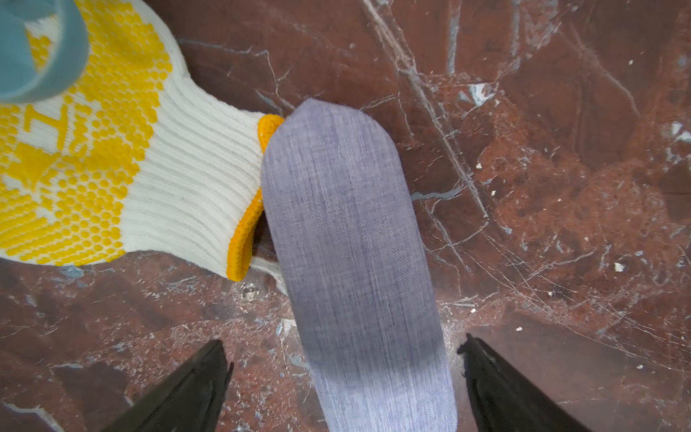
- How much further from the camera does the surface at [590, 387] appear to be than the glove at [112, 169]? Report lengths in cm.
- Roughly 4.3 cm
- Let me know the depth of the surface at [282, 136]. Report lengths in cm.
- Roughly 9.0 cm
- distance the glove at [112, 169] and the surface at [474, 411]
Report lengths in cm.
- Roughly 16.9 cm
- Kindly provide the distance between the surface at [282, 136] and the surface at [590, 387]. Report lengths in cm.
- Roughly 22.3 cm
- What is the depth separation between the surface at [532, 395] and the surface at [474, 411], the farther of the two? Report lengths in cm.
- Roughly 2.5 cm
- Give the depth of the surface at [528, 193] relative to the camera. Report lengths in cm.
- Roughly 12.8 cm
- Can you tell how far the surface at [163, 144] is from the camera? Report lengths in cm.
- Roughly 10.4 cm
